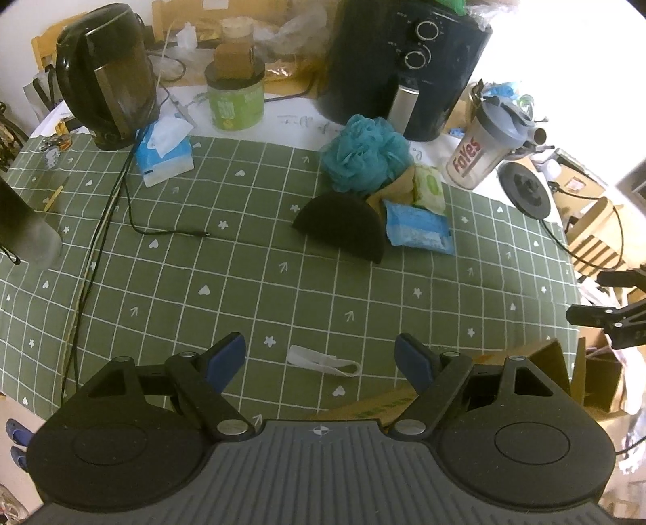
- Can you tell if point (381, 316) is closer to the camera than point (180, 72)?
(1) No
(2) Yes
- 2
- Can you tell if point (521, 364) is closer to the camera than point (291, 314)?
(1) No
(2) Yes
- 2
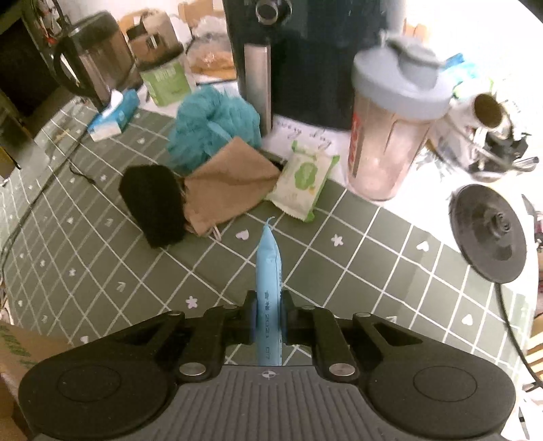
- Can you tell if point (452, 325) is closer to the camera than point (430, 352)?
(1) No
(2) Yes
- 1
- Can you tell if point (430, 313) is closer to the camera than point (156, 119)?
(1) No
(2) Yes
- 2
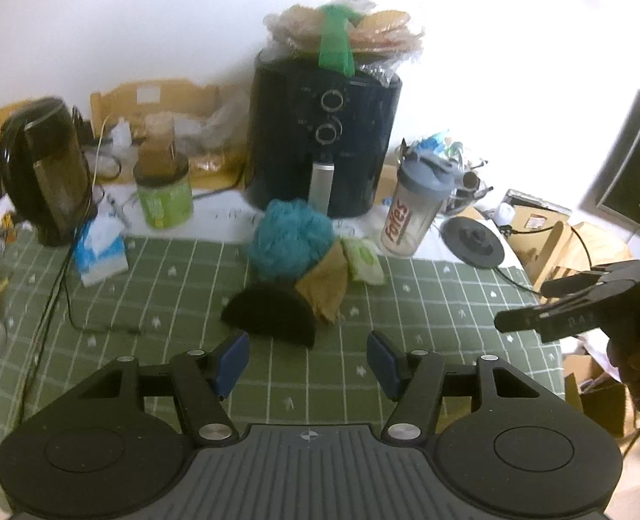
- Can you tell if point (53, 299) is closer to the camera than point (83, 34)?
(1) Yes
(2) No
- 1
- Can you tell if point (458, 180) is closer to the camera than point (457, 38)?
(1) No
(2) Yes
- 2
